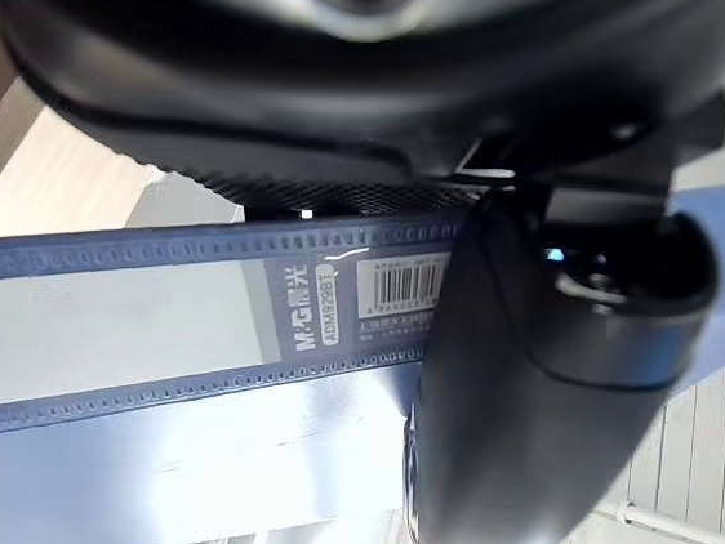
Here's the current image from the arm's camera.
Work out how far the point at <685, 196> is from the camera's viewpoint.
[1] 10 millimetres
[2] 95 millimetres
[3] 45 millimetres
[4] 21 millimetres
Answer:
2
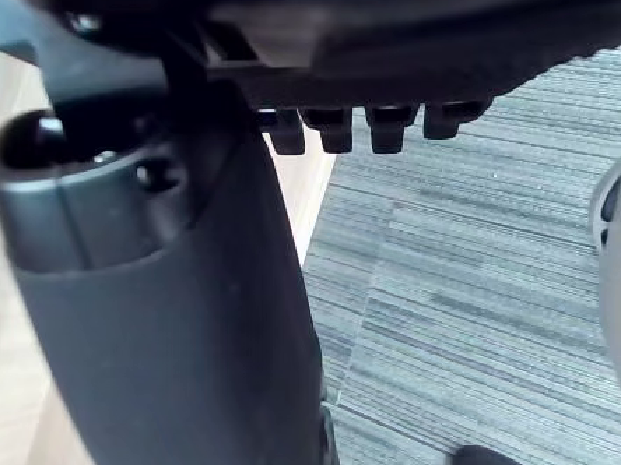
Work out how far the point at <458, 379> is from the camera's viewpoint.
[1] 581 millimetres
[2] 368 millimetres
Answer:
1
